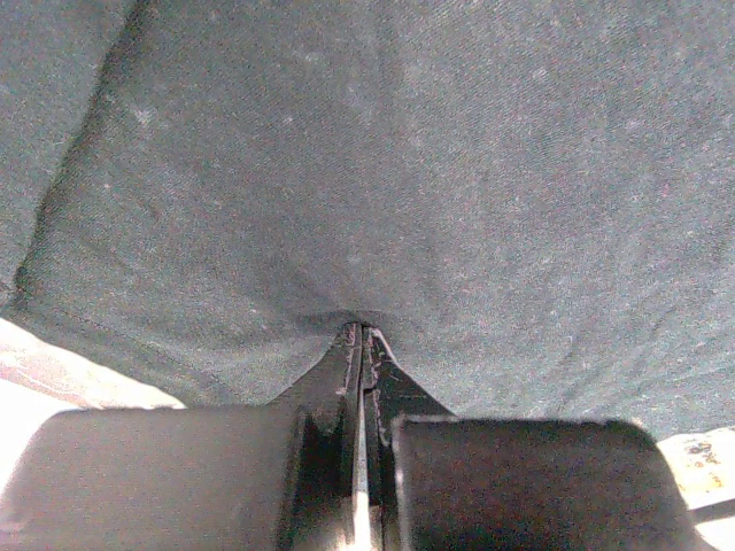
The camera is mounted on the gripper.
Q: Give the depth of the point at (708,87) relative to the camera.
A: 9.3 cm or so.
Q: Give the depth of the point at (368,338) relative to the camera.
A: 13.3 cm or so.
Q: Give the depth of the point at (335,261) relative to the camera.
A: 12.9 cm or so.
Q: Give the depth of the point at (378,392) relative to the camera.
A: 9.0 cm or so.
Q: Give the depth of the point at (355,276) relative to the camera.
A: 13.2 cm or so.
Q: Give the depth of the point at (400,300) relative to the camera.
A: 13.8 cm or so.
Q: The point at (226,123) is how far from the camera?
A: Looks like 10.2 cm.
